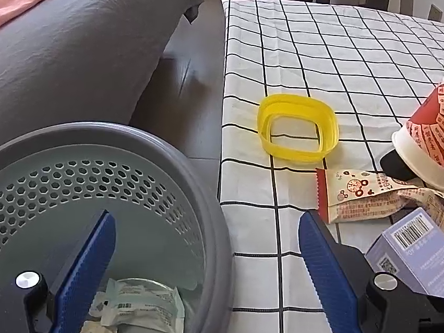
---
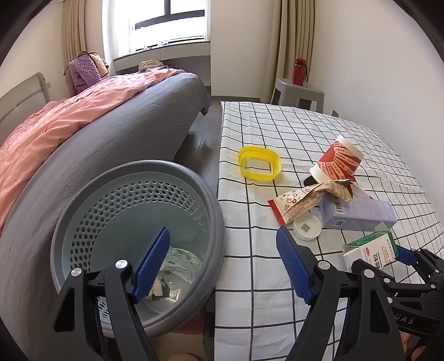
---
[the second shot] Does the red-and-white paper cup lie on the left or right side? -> Right.
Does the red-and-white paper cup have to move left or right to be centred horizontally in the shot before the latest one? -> Left.
